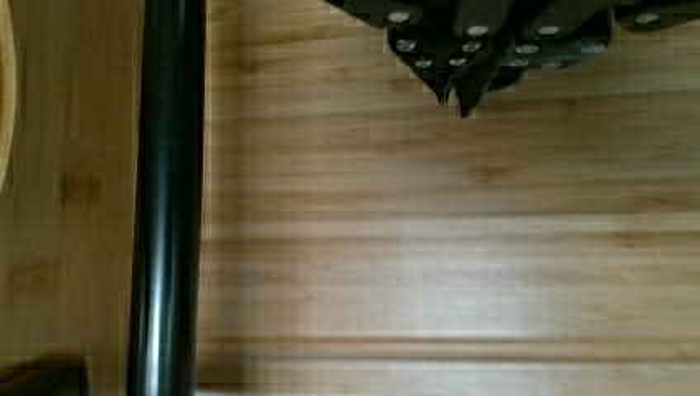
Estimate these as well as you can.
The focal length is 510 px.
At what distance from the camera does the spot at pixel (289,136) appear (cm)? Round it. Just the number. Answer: 25
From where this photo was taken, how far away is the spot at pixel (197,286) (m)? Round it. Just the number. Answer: 0.18
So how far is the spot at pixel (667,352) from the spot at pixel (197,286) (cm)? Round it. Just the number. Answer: 19
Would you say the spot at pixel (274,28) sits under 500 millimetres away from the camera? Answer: yes
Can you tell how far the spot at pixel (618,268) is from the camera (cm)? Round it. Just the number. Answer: 21
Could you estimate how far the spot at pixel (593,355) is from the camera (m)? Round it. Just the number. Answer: 0.21
